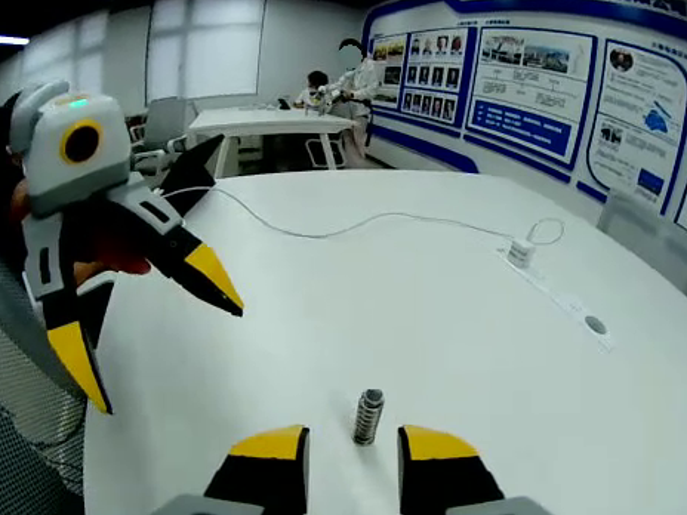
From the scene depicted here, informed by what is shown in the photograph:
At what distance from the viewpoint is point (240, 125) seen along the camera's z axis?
1.849 meters

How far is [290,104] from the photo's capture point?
10.938 feet

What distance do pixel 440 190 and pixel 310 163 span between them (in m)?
2.008

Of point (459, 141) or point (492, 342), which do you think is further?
point (459, 141)

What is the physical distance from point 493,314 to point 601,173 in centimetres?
199.7

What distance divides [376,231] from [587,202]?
1.990 meters

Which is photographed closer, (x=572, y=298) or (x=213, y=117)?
(x=572, y=298)

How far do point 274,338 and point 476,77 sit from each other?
295.8cm

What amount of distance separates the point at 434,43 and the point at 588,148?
6.745ft

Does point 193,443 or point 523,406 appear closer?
point 193,443

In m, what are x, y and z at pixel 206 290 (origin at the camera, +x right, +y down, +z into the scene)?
(-0.080, 0.018, 0.171)

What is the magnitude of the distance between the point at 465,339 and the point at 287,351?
0.586 ft

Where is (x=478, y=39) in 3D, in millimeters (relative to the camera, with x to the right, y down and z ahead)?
(1197, -2034, 2151)

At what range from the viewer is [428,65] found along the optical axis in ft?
9.424

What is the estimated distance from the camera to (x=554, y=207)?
0.828 m

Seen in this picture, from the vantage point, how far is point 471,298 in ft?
1.189

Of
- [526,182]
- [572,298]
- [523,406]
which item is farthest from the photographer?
[526,182]

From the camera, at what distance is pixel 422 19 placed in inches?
108.68

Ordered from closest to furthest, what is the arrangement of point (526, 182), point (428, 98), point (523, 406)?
point (523, 406) < point (526, 182) < point (428, 98)

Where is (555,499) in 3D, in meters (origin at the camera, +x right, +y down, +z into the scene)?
(0.160, 0.179, 0.140)

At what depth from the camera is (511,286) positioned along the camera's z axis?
394 mm

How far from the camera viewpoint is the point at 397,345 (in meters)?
0.285

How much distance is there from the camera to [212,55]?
3.463 meters
